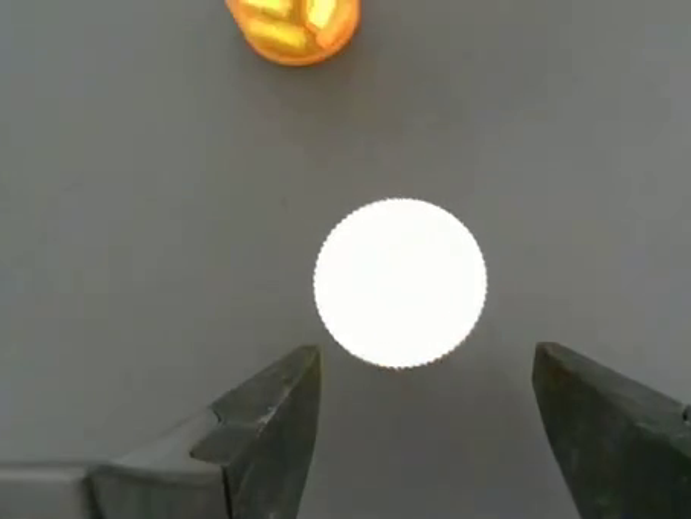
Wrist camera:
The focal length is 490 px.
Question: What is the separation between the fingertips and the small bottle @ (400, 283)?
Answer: 3.5 cm

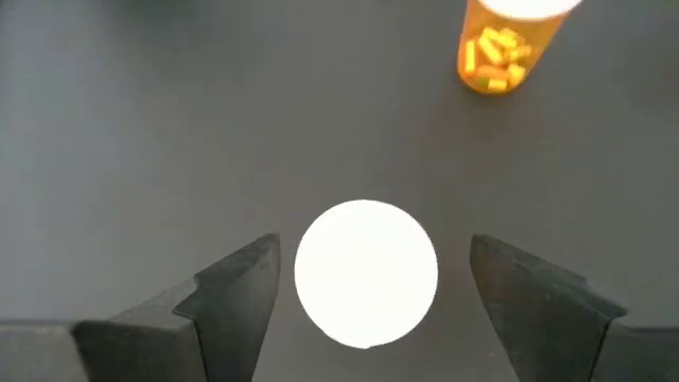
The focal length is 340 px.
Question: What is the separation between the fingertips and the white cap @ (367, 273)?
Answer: 0.6 cm

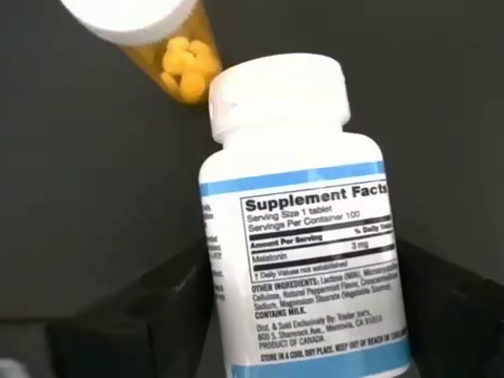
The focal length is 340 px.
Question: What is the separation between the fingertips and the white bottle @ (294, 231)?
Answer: 3.3 cm

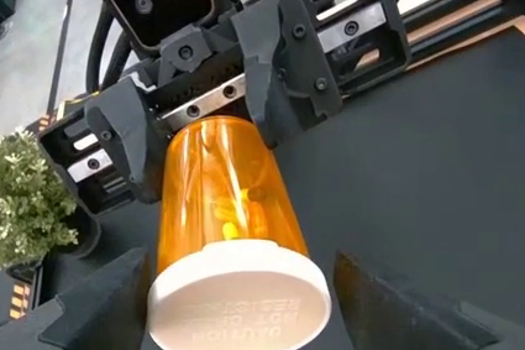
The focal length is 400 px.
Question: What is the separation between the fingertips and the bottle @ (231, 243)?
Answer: 2.3 cm

